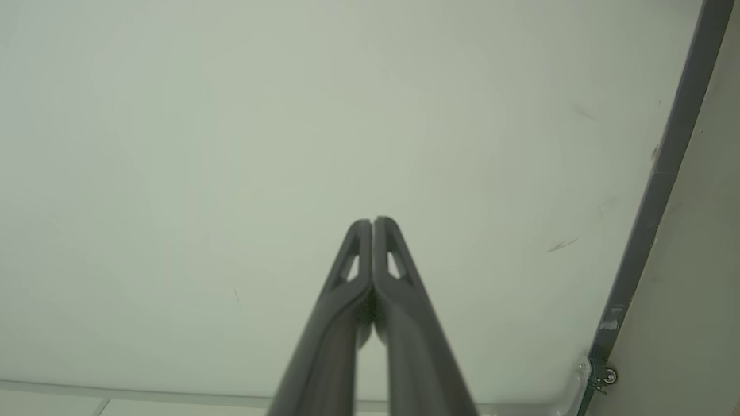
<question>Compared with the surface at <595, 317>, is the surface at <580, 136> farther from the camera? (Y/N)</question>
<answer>N.</answer>
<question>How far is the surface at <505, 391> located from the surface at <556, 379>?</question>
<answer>131 mm.</answer>
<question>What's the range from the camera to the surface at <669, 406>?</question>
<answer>714 mm.</answer>
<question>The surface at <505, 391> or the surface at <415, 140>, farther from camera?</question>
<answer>The surface at <505, 391>.</answer>
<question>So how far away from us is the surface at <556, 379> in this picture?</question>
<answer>976 mm.</answer>
